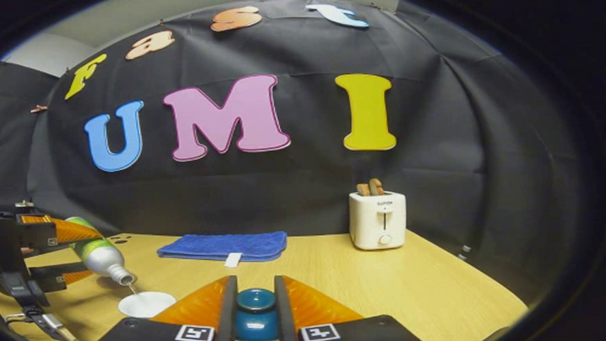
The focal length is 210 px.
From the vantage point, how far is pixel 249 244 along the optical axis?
0.47 metres

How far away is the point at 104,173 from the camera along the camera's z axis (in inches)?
18.92

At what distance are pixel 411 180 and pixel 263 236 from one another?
0.47 m

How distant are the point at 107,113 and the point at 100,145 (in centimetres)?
14.0

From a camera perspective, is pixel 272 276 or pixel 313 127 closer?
pixel 272 276

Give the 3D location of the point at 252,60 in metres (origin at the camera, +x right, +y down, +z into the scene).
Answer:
(-0.107, -0.352, 0.469)

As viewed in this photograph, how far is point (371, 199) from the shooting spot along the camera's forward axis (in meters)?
0.41

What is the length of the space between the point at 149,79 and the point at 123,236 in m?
0.67

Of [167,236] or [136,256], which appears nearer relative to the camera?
[136,256]

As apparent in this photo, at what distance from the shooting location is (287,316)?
74mm

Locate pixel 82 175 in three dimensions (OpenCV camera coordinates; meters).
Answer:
(-0.882, -0.051, 0.465)

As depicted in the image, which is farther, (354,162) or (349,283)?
(354,162)

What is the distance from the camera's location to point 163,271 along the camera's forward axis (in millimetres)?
306

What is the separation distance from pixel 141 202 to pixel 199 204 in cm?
22.8

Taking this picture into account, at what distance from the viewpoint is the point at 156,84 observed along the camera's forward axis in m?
0.45

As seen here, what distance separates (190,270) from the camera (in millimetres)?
331

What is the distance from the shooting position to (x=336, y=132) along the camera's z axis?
0.52 meters
